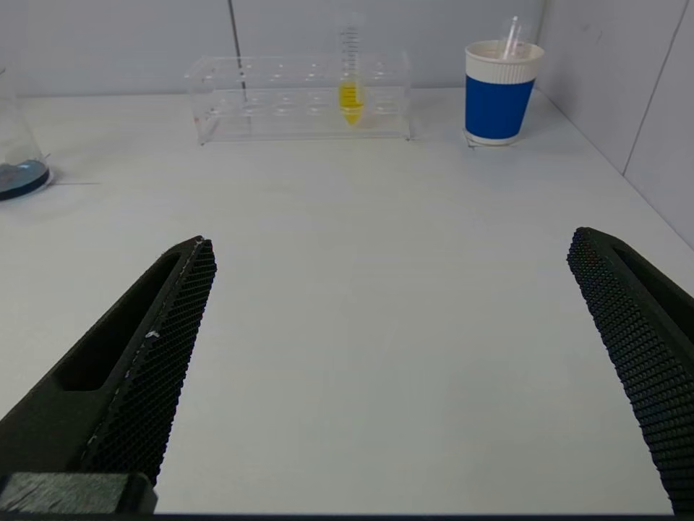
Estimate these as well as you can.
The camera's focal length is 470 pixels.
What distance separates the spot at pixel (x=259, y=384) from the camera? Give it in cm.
26.6 cm.
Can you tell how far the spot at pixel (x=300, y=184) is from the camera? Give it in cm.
44.7 cm.
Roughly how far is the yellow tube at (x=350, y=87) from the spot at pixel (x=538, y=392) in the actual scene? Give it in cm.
37.4 cm.
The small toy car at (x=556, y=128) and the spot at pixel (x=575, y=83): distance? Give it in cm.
Not in this picture.
